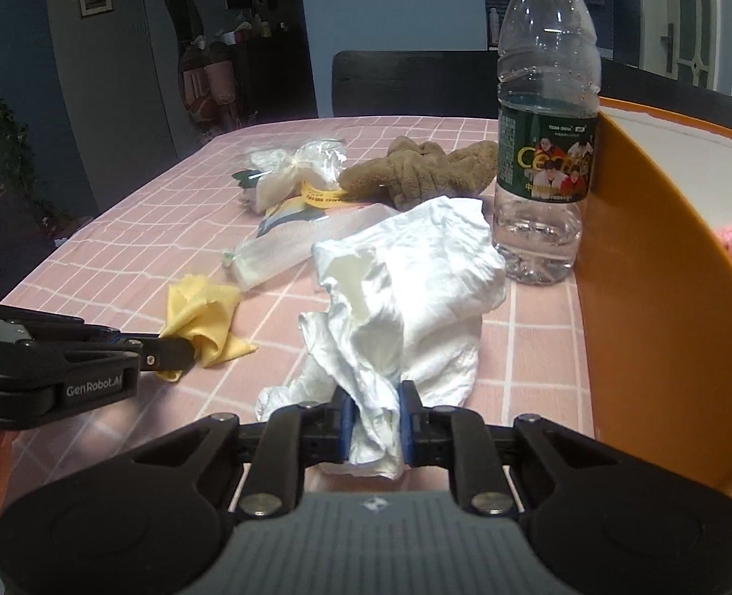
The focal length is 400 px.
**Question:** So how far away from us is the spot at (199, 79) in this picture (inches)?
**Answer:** 96.9

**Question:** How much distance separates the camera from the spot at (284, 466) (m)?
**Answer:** 0.075

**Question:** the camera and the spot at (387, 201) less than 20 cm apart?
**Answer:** no

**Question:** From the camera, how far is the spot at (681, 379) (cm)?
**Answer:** 8.5

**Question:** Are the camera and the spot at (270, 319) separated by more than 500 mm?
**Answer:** no

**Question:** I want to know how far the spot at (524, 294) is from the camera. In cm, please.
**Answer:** 23.8

